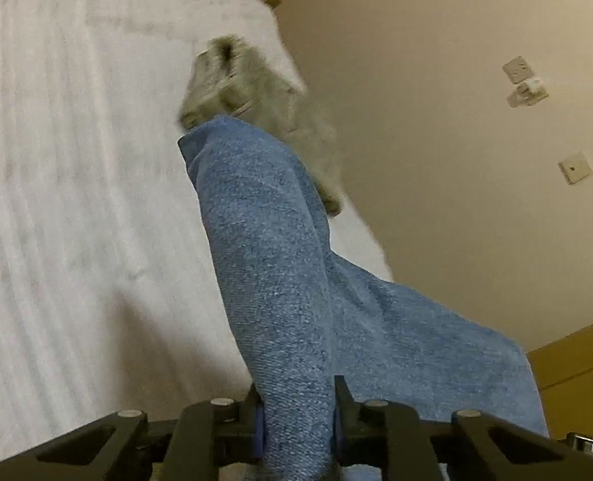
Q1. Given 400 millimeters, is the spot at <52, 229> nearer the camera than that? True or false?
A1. true

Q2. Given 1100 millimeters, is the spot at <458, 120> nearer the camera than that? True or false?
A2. false

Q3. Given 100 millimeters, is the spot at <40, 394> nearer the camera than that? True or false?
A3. false

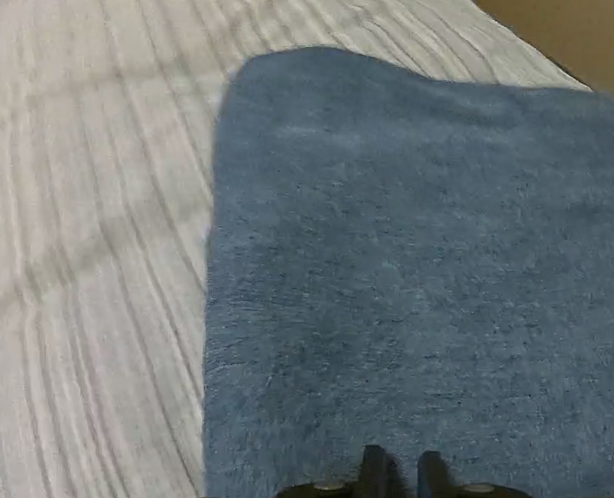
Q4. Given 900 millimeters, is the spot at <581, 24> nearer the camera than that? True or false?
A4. false

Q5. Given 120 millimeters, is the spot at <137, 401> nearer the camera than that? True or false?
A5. false

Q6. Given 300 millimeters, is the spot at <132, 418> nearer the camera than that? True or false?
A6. true

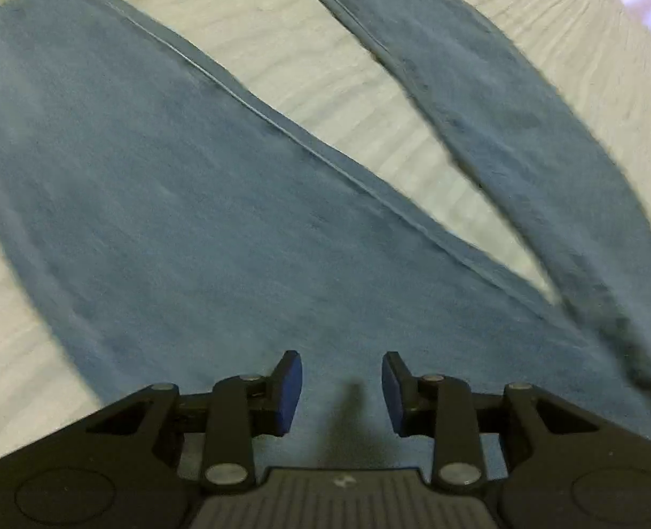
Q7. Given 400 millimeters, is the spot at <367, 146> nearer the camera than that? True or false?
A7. true

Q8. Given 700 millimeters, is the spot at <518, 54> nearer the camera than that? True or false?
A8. true

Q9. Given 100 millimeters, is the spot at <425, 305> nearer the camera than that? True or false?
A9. false

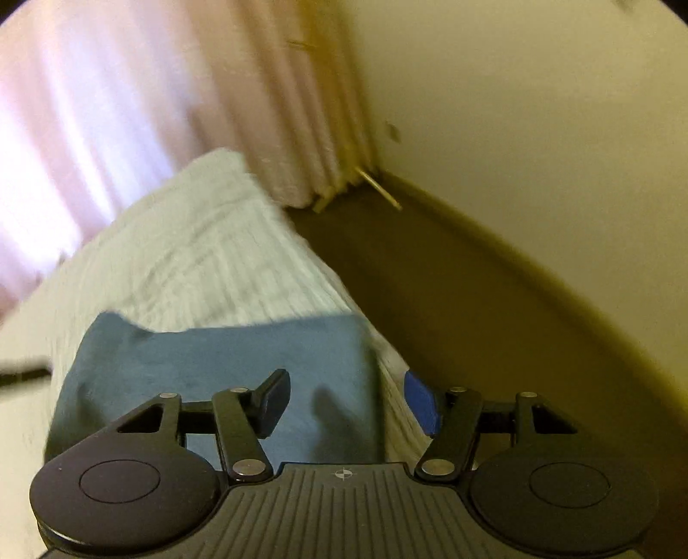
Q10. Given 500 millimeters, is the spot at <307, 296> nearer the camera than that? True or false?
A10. true

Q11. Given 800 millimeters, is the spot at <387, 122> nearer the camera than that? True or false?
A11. false

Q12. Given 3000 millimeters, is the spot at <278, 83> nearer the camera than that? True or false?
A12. true

